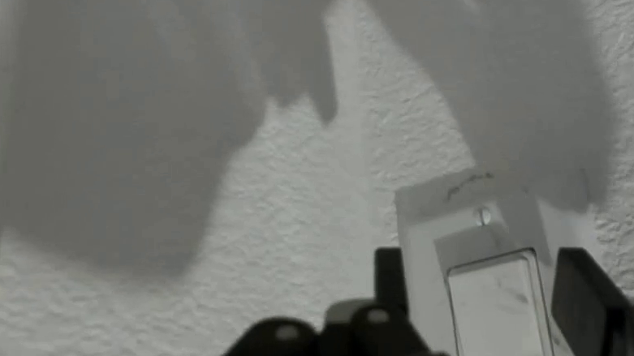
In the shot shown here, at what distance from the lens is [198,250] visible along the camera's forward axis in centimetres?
18.3

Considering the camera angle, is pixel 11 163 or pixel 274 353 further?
pixel 11 163

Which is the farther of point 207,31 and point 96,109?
point 207,31

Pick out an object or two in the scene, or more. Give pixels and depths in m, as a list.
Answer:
- white wall plate [428,252]: 0.218 m
- light switch [500,325]: 0.187 m

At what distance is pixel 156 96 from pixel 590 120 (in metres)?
0.138

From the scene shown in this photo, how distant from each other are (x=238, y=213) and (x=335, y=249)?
4.5 cm

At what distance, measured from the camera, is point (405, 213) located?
233mm

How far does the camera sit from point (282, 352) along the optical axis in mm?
110

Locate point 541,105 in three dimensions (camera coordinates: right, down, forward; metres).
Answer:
(0.078, -0.026, 0.204)

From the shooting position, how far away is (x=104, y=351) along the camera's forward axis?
15.3 centimetres

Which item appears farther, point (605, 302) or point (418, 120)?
point (418, 120)

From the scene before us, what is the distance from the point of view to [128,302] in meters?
0.162

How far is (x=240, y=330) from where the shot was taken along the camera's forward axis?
18.4 cm

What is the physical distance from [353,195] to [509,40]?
0.277 ft

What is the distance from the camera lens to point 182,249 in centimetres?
17.9

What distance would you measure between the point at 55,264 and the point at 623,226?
6.21 inches

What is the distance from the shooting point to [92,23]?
0.180 meters

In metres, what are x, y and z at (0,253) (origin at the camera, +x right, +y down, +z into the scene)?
(-0.072, 0.018, 0.143)
